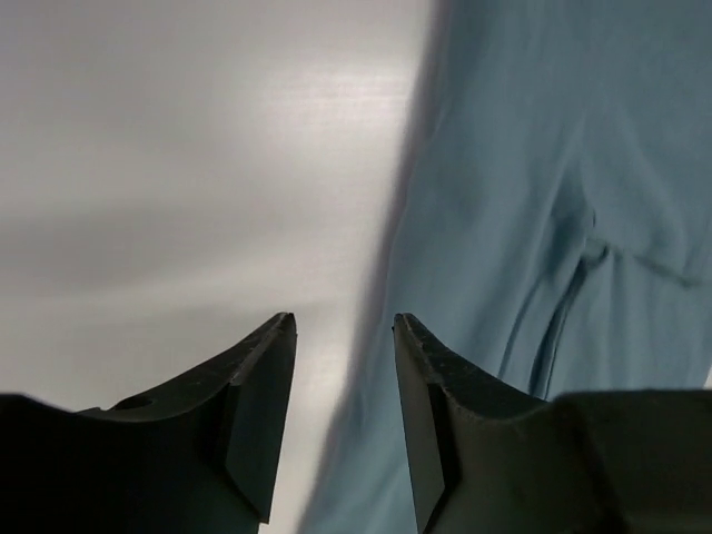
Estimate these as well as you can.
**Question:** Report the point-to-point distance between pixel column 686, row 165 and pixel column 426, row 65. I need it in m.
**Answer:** 0.158 meters

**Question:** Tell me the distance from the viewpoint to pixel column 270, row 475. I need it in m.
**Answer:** 0.113 meters

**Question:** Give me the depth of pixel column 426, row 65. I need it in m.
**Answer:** 0.186 meters

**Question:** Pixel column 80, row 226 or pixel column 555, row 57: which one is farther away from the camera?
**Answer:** Pixel column 555, row 57

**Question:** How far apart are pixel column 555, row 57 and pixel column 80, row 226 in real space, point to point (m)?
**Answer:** 0.214 meters

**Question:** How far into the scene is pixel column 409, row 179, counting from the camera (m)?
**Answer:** 0.194 meters

